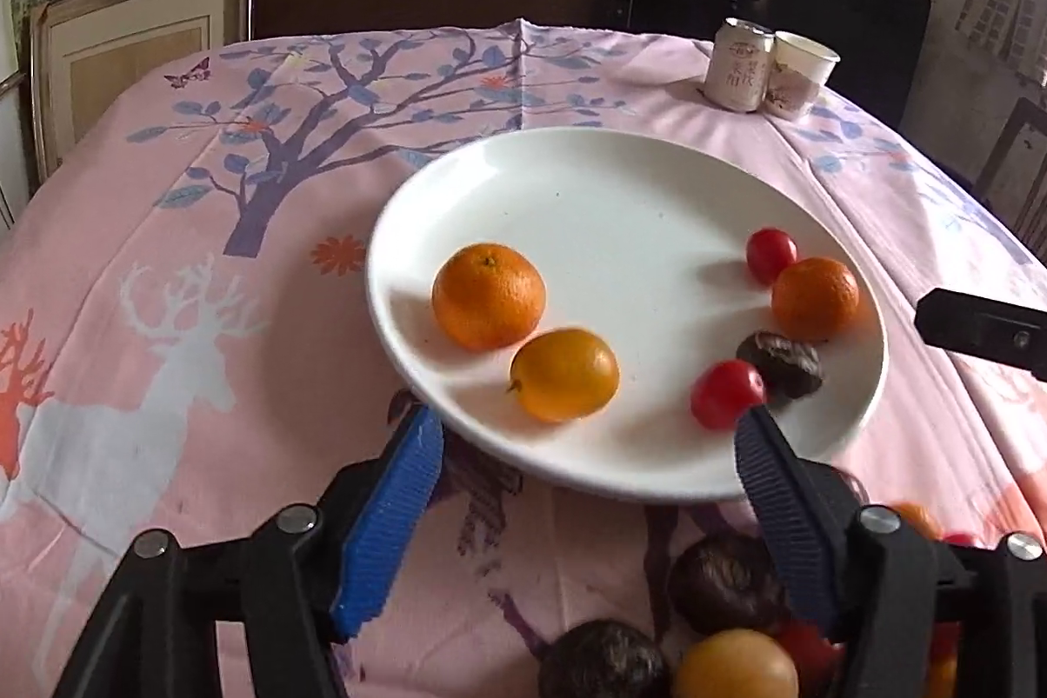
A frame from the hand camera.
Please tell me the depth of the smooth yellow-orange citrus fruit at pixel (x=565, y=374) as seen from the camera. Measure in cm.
The estimated depth of the smooth yellow-orange citrus fruit at pixel (x=565, y=374) from the camera is 19 cm.
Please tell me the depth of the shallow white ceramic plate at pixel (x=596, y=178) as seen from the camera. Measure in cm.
The estimated depth of the shallow white ceramic plate at pixel (x=596, y=178) from the camera is 34 cm.
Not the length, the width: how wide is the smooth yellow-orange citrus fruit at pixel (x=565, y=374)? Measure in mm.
The estimated width of the smooth yellow-orange citrus fruit at pixel (x=565, y=374) is 40 mm.
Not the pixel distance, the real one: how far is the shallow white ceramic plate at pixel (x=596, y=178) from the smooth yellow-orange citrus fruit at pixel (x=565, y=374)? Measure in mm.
The distance separating the shallow white ceramic plate at pixel (x=596, y=178) and the smooth yellow-orange citrus fruit at pixel (x=565, y=374) is roughly 181 mm.
